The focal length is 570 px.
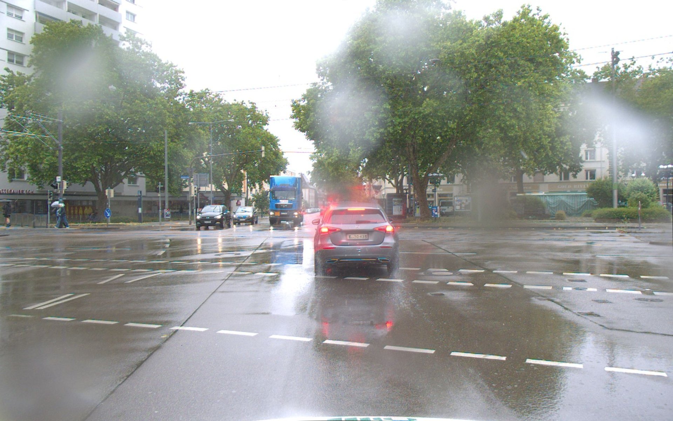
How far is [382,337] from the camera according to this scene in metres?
10.9

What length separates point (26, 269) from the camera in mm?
30129

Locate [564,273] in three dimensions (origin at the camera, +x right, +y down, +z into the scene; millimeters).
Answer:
(4447, 1256, 11321)

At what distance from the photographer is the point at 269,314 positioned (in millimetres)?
7721

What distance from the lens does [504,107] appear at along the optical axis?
153 ft

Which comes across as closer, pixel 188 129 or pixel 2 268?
pixel 2 268

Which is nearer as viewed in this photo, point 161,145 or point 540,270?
point 540,270

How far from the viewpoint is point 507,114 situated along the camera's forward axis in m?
40.6

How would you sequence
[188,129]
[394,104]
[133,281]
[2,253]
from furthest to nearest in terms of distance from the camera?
[188,129] → [394,104] → [2,253] → [133,281]

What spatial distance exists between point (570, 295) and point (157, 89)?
62451 mm

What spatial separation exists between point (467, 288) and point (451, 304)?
171 centimetres

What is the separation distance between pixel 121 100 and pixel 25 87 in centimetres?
1278

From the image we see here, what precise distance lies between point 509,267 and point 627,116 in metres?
60.6

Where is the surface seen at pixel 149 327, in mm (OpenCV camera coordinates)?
(-2397, 1435, 7063)

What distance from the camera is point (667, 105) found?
220 ft

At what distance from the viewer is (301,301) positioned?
1085 centimetres

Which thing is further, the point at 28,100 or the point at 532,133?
the point at 28,100

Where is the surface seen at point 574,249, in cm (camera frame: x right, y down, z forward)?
(642, 113, 1561)

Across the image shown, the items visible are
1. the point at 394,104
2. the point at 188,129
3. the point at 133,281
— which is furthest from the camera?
the point at 188,129

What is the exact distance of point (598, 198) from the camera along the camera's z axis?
183ft

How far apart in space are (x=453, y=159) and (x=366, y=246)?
165ft

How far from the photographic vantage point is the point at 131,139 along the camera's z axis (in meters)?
61.1

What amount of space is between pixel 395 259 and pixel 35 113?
7029 centimetres
